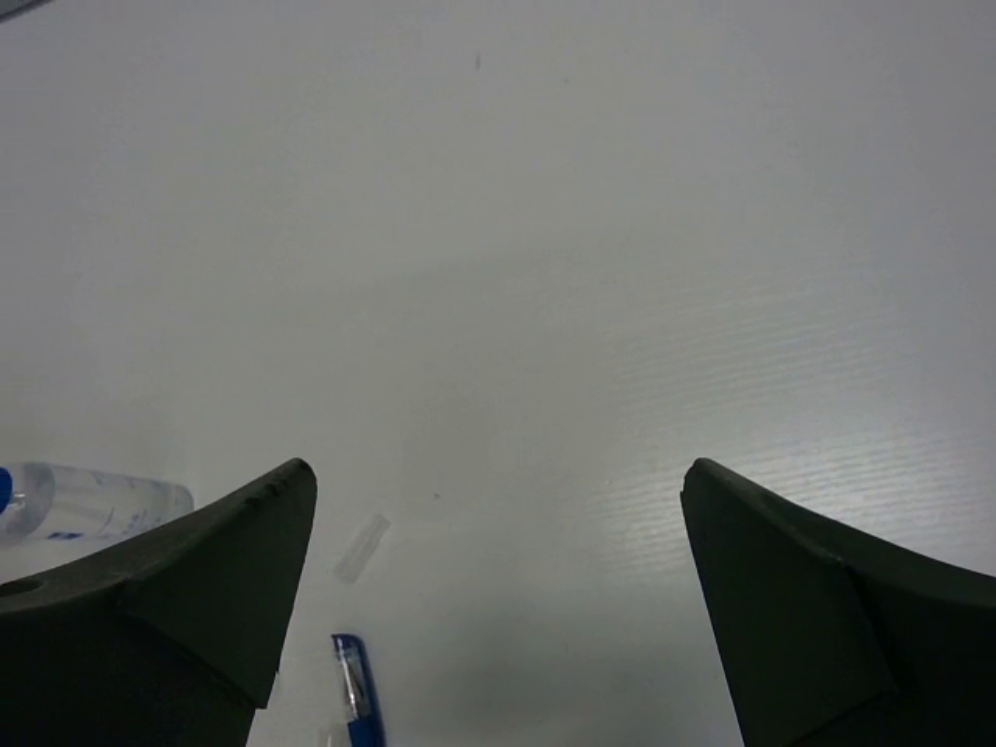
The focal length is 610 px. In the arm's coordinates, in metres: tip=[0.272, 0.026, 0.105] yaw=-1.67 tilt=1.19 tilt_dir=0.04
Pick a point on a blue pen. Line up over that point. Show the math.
Blue pen: pixel (364, 724)
Spot straight below the gripper: (590, 520)
Gap right in the image: about -0.097 m
Gap up in the image: about -0.081 m
Image right, in the arm's axes = (cos(yaw), sin(yaw)) = (cos(-1.67), sin(-1.67)) = (-0.099, -0.995)
Image up, in the arm's axes = (-sin(yaw), cos(yaw)) = (0.995, -0.099)
Move = gap right * image right + gap up * image up = -0.097 * (-0.099, -0.995) + (-0.081) * (0.995, -0.099) = (-0.071, 0.105) m
Goal = tip + move = (0.272, 0.026) + (-0.071, 0.105) = (0.201, 0.131) m
Length of the move = sqrt((-0.071)^2 + 0.105^2) = 0.127 m
Lined up before moving (within 0.02 m)? 0.127 >= 0.02, so no
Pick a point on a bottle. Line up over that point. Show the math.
Bottle: pixel (50, 501)
Spot straight below the gripper: (590, 520)
Gap right in the image: about -0.210 m
Gap up in the image: about 0.007 m
Image right, in the arm's axes = (cos(yaw), sin(yaw)) = (cos(-1.67), sin(-1.67)) = (-0.099, -0.995)
Image up, in the arm's axes = (-sin(yaw), cos(yaw)) = (0.995, -0.099)
Move = gap right * image right + gap up * image up = -0.210 * (-0.099, -0.995) + 0.007 * (0.995, -0.099) = (0.028, 0.208) m
Goal = tip + move = (0.272, 0.026) + (0.028, 0.208) = (0.300, 0.234) m
Length of the move = sqrt(0.028^2 + 0.208^2) = 0.210 m
Lined up before moving (within 0.02 m)? 0.210 >= 0.02, so no
